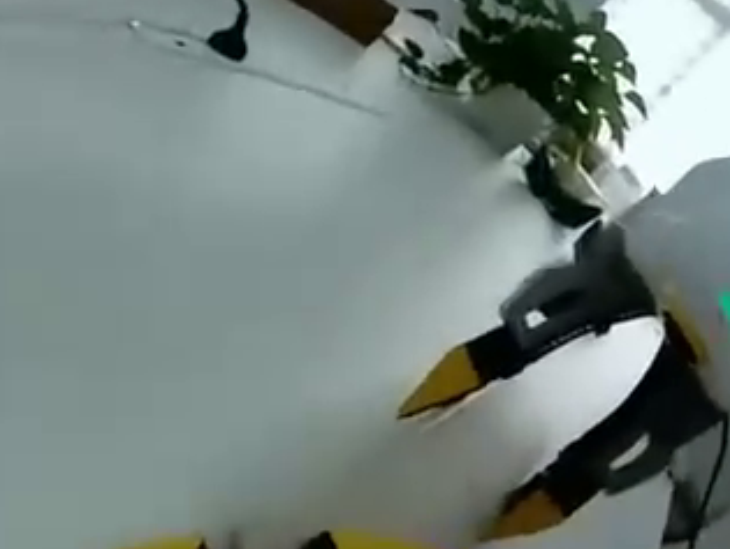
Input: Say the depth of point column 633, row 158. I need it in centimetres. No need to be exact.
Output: Around 221 cm.
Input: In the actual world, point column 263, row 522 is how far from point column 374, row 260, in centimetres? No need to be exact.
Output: approx 20 cm
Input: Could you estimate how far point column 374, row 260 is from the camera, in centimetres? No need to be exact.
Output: 32 cm.
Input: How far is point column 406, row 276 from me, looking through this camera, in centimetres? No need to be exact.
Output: 33 cm from the camera.
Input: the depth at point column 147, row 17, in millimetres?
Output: Somewhere near 355 mm.
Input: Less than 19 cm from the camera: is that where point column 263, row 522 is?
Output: yes
